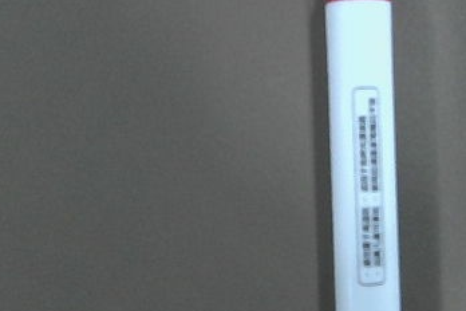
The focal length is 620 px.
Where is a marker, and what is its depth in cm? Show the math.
Position in the image: (358, 18)
Endpoints: (332, 186), (395, 184)
Size in pixels = √((395 − 332)² + (186 − 184)²) = 63 px
Physical size ≈ 1.5 cm
Distance = focal length × physical size / size in pixels = 620 × 1.5 / 63 = 14.8 cm
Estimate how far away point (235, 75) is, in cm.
15.5
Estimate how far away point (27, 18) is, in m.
0.154
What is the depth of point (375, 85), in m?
0.145
